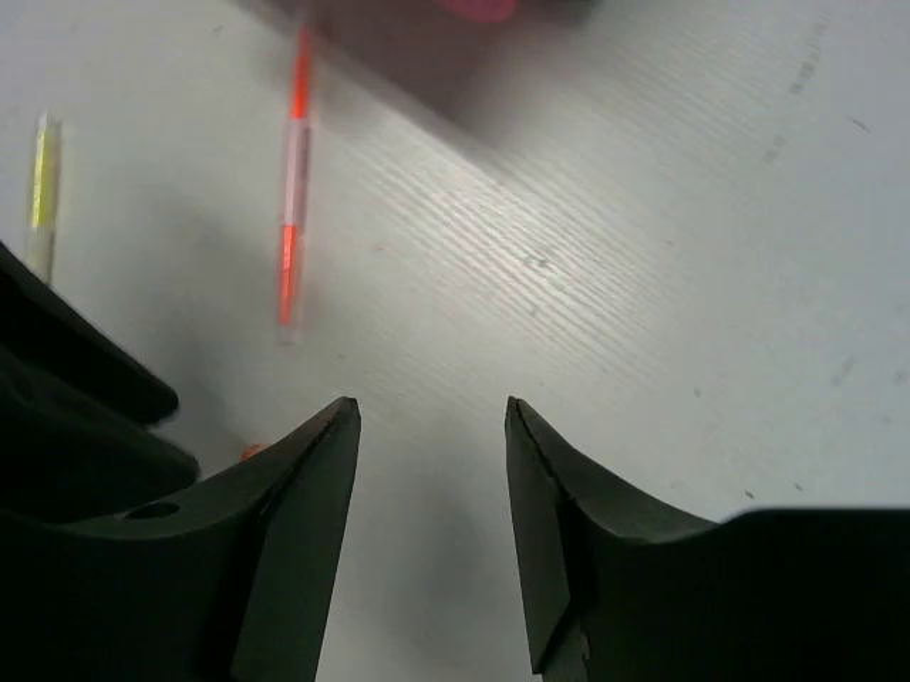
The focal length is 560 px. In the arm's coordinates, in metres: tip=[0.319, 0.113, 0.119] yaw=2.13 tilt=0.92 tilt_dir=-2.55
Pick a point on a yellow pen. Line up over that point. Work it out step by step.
Yellow pen: pixel (43, 185)
Going straight down, the gripper lands at: (453, 391)
Offset right in the image ≈ -0.195 m
Offset up in the image ≈ 0.097 m
Image right, in the arm's axes = (cos(yaw), sin(yaw)) = (cos(2.13), sin(2.13)) = (-0.531, 0.848)
Image up, in the arm's axes = (-sin(yaw), cos(yaw)) = (-0.848, -0.531)
Move = offset right × image right + offset up × image up = -0.195 × (-0.531, 0.848) + 0.097 × (-0.848, -0.531) = (0.021, -0.217) m
Goal = tip + move = (0.319, 0.113) + (0.021, -0.217) = (0.340, -0.104) m
Distance to move = √(0.021² + (-0.217)²) = 0.218 m
Lined up before the move (within 0.02 m)? 0.218 ≥ 0.02, so no
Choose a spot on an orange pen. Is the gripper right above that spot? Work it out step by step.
Orange pen: pixel (292, 213)
Going straight down, the gripper lands at: (453, 391)
Offset right in the image ≈ -0.073 m
Offset up in the image ≈ 0.081 m
Image right, in the arm's axes = (cos(yaw), sin(yaw)) = (cos(2.13), sin(2.13)) = (-0.531, 0.848)
Image up, in the arm's axes = (-sin(yaw), cos(yaw)) = (-0.848, -0.531)
Move = offset right × image right + offset up × image up = -0.073 × (-0.531, 0.848) + 0.081 × (-0.848, -0.531) = (-0.030, -0.105) m
Goal = tip + move = (0.319, 0.113) + (-0.030, -0.105) = (0.289, 0.008) m
Distance to move = √((-0.030)² + (-0.105)²) = 0.109 m
Lined up (within 0.02 m)? 0.109 ≥ 0.02, so no
